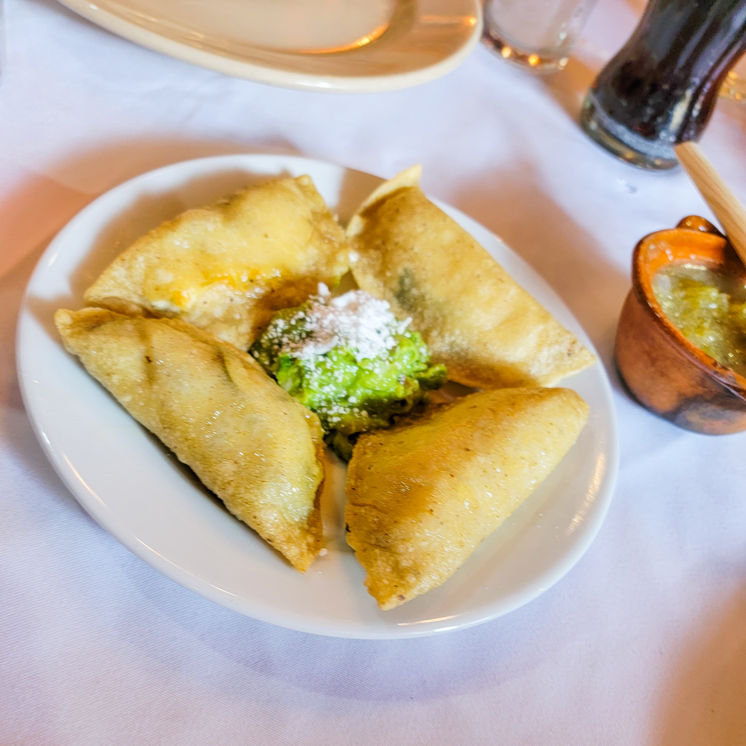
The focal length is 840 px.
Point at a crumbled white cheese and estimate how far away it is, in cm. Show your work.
Position in the image: (340, 326)
Opposite edges: (268, 332), (410, 320)
Apparent span = √((410 - 268)² + (332 - 320)²) = 143 px
True span ≈ 6.1 cm
Depth = focal length · true span / apparent span = 840 · 6.1 / 143 = 35.8 cm
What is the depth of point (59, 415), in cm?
29.9
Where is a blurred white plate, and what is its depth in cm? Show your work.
Position in the image: (200, 517)
Opposite edges: (21, 312), (554, 580)
Apparent span = √((554 - 21)² + (580 - 312)²) = 597 px
True span ≈ 22.0 cm
Depth = focal length · true span / apparent span = 840 · 22.0 / 597 = 31.0 cm
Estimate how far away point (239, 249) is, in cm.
37.6
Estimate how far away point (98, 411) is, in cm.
31.4
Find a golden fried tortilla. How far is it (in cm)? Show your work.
Position in the image: (213, 417)
Opposite edges: (85, 308), (320, 527)
Apparent span = √((320 - 85)² + (527 - 308)²) = 321 px
True span ≈ 12.3 cm
Depth = focal length · true span / apparent span = 840 · 12.3 / 321 = 32.2 cm
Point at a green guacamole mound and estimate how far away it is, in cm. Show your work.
Position in the image: (348, 379)
Opposite edges: (251, 353), (438, 388)
Apparent span = √((438 - 251)² + (388 - 353)²) = 190 px
True span ≈ 8.1 cm
Depth = focal length · true span / apparent span = 840 · 8.1 / 190 = 35.8 cm
